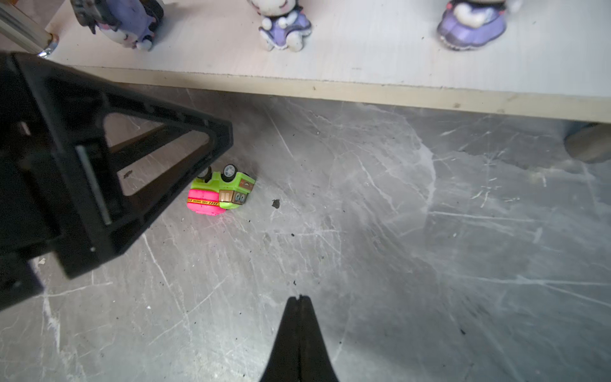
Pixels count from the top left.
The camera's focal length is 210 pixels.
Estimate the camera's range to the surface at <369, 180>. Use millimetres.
About 173 mm from the camera.
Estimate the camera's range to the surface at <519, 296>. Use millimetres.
About 133 mm from the camera.
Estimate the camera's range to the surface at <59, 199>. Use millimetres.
About 67 mm from the camera.
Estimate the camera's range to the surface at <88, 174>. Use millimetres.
About 72 mm from the camera.
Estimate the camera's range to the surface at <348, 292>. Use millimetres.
About 152 mm from the camera.
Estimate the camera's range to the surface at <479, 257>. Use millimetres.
About 143 mm from the camera.
